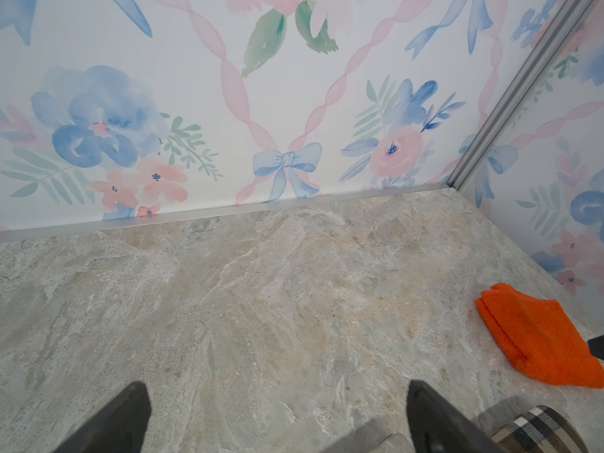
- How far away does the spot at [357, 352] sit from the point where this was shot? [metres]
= 0.383
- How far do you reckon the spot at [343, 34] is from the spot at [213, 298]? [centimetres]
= 42.1
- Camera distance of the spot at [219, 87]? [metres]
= 0.409
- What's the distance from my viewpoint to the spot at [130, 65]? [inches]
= 13.7
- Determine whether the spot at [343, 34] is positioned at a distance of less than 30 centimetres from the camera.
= No
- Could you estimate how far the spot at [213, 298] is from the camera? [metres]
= 0.386
